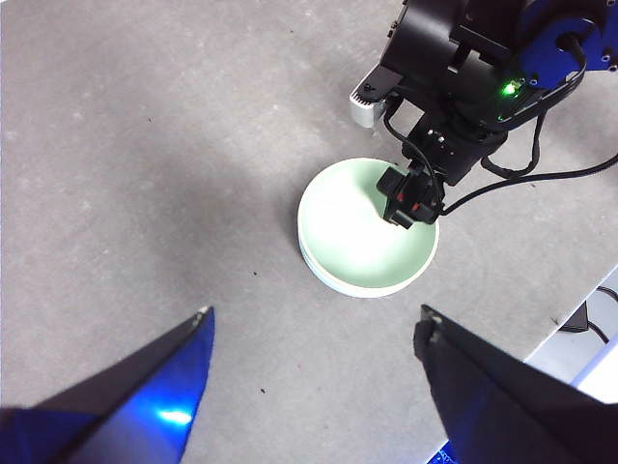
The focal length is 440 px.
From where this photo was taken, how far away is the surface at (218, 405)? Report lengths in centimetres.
43.9 centimetres
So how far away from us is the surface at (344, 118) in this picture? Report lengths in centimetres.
56.2 centimetres
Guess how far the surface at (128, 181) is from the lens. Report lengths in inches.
20.5 inches
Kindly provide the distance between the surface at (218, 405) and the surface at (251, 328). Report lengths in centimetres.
8.1 centimetres
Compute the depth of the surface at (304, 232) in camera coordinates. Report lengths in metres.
0.441 metres
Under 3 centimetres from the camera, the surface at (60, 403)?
no
